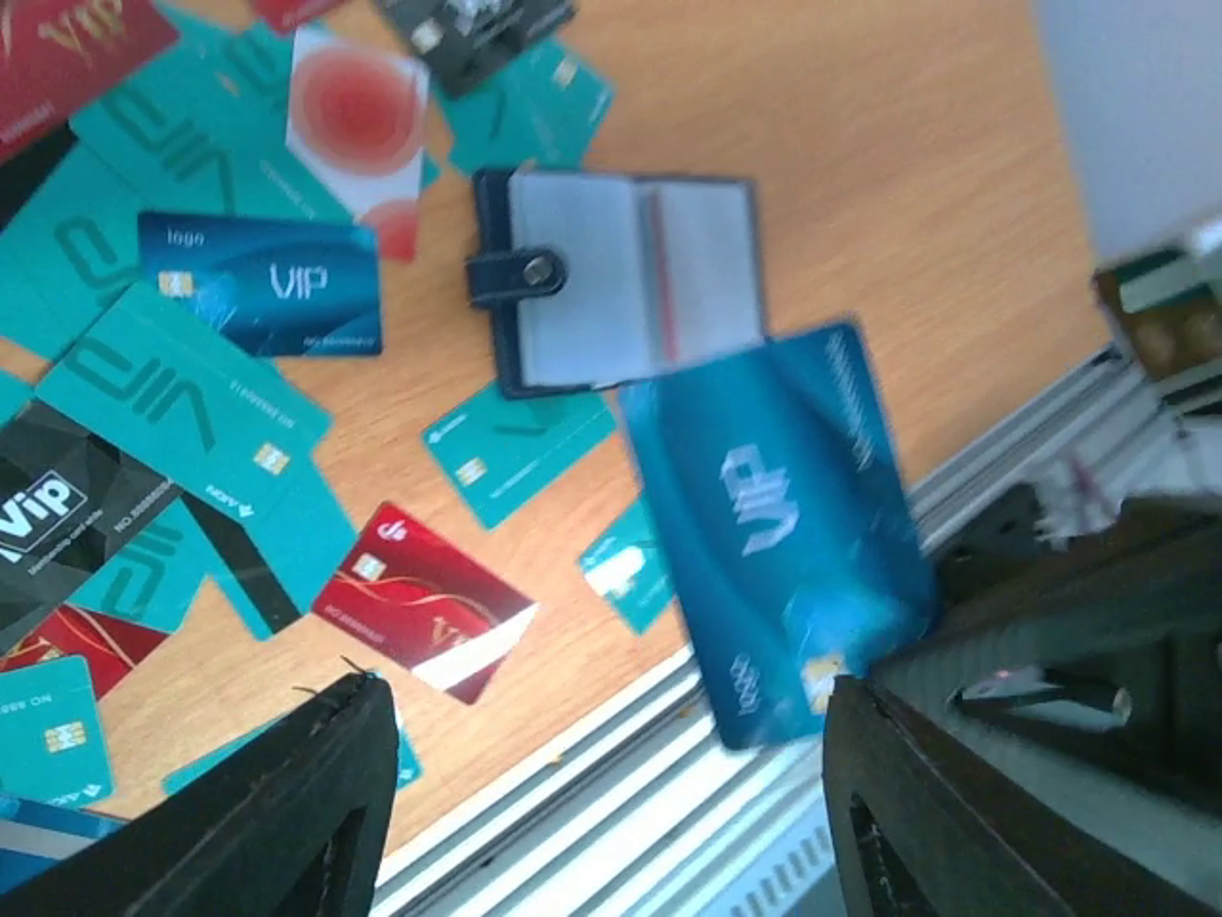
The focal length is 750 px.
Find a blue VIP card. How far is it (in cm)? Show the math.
Position in the image: (766, 457)
Opposite edges: (671, 575), (906, 502)
Apparent span = √((906 − 671)² + (575 − 502)²) = 246 px
Physical span ≈ 5.1 cm
Depth = focal length × physical span ÷ apparent span = 750 × 5.1 ÷ 246 = 15.5 cm
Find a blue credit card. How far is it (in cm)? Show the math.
Position in the image: (287, 287)
Opposite edges: (255, 354), (263, 220)
Apparent span = √((263 − 255)² + (354 − 220)²) = 134 px
Physical span ≈ 5.2 cm
Depth = focal length × physical span ÷ apparent span = 750 × 5.2 ÷ 134 = 29.1 cm
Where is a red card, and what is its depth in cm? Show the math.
Position in the image: (405, 593)
Opposite edges: (350, 556), (503, 658)
Apparent span = √((503 − 350)² + (658 − 556)²) = 184 px
Physical span ≈ 8.3 cm
Depth = focal length × physical span ÷ apparent span = 750 × 8.3 ÷ 184 = 33.8 cm
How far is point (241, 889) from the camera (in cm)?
6.2
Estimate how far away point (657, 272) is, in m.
0.366
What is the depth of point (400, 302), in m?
0.317
